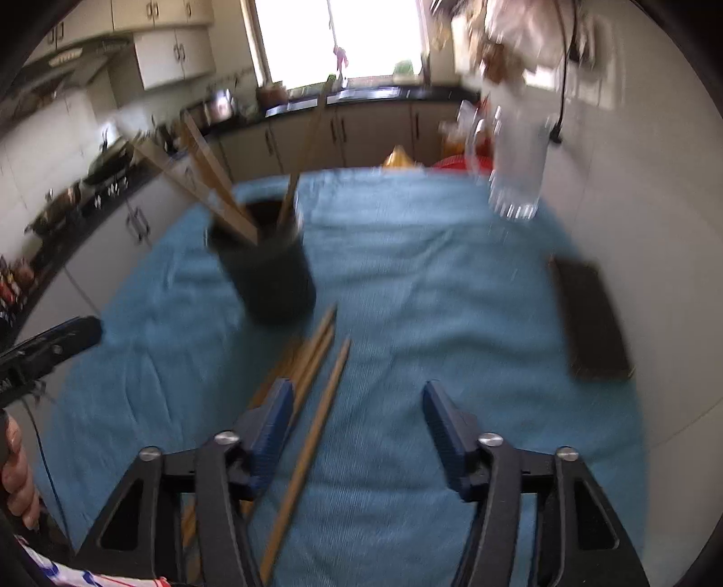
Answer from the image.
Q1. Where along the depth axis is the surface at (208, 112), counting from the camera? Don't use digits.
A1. one hundred ten centimetres

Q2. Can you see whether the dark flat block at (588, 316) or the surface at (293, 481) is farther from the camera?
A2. the dark flat block at (588, 316)

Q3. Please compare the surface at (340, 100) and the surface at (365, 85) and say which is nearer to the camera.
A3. the surface at (340, 100)

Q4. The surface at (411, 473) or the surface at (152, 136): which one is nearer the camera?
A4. the surface at (411, 473)

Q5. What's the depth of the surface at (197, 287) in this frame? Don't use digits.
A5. thirty-one centimetres

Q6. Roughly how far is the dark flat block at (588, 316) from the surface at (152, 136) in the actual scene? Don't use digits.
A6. two hundred twenty centimetres

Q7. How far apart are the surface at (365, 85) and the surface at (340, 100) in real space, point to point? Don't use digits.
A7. forty-eight centimetres

